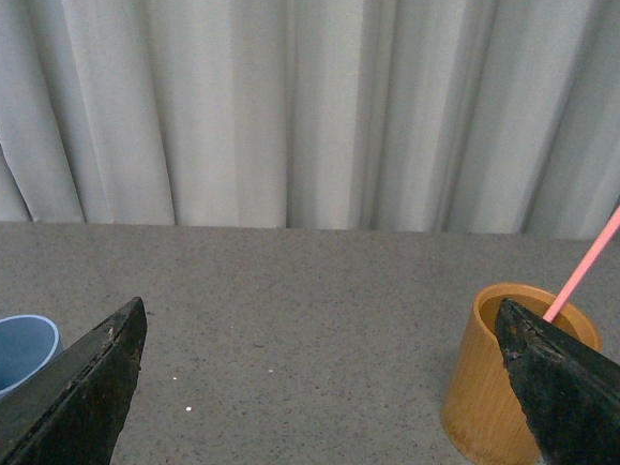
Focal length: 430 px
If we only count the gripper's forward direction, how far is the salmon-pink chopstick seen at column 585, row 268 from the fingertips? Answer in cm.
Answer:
15.7
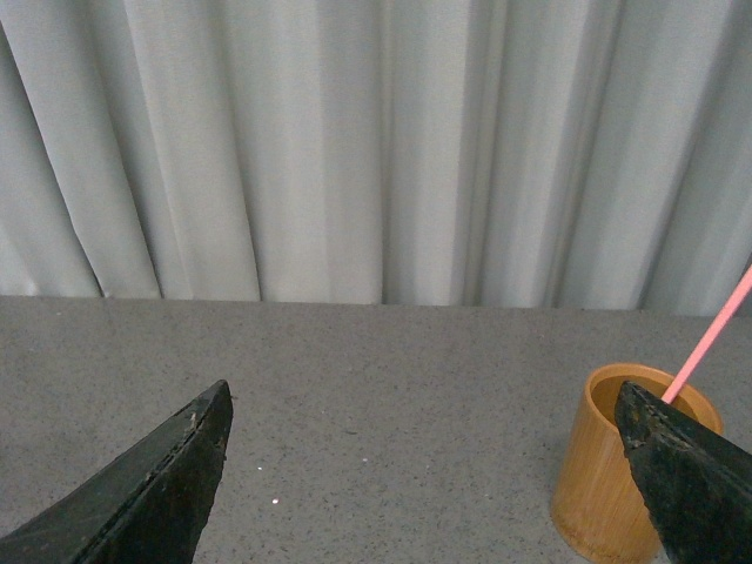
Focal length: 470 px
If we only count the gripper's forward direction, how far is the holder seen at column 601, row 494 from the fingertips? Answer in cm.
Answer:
12.7
